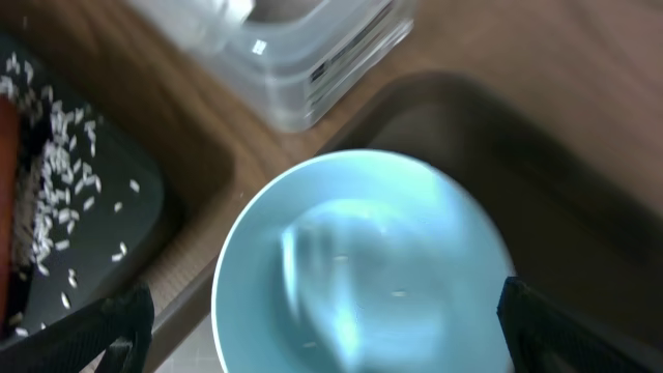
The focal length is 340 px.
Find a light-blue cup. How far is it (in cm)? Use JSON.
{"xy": [365, 269], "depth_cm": 17.7}
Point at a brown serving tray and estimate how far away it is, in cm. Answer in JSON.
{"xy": [581, 234], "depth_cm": 18.9}
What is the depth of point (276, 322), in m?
0.159
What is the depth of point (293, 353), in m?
0.158
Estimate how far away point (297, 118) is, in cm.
18.0
